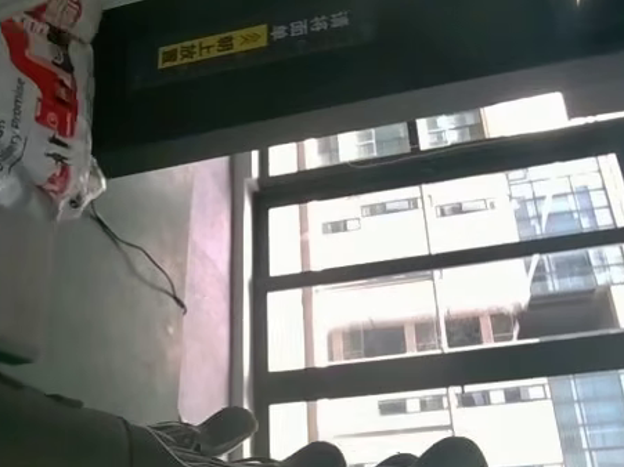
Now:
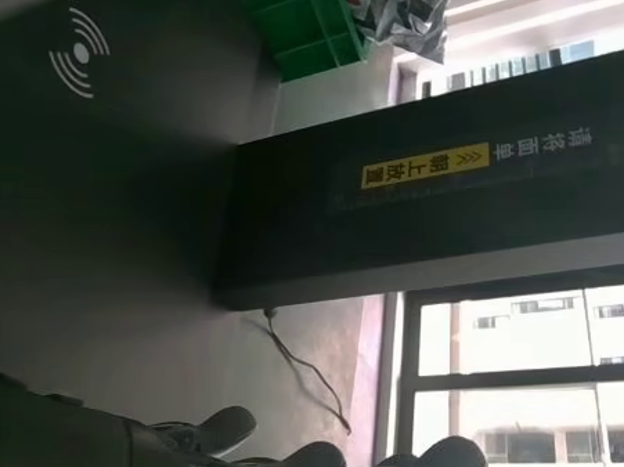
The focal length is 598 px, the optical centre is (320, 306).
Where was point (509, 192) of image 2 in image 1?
[283, 68]
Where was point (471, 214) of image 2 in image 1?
[251, 89]
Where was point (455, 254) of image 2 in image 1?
[239, 124]
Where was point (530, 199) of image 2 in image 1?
[299, 74]
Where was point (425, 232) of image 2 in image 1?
[213, 106]
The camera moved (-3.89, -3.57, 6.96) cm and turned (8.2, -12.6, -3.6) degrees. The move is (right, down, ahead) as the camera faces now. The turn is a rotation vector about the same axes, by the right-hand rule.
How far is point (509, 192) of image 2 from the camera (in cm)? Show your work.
Same point in image 1: (283, 68)
Lens distortion: small
Corrected for the turn = (283, 68) rotated by (-8.2, 12.6, 3.6) degrees = (426, 163)
Parallax in x = 426 - 509 = -83 px
Pixels from centre = 426 - 320 = 106 px
Depth = (focal length × move right - pixels from centre × move ahead) / parallax = (598 × (-3.89) - 106 × 6.96) / (-83) = (-2326.22 - 737.76) / (-83) = -3063.98 / (-83) = 36.9 cm
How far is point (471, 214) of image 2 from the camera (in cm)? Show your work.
Same point in image 1: (251, 89)
Lens distortion: small
Corrected for the turn = (251, 89) rotated by (-8.2, 12.6, 3.6) degrees = (394, 182)
Parallax in x = 394 - 471 = -77 px
Pixels from centre = 394 - 320 = 74 px
Depth = (focal length × move right - pixels from centre × move ahead) / parallax = (598 × (-3.89) - 74 × 6.96) / (-77) = (-2326.22 - 515.04) / (-77) = -2841.26 / (-77) = 36.9 cm
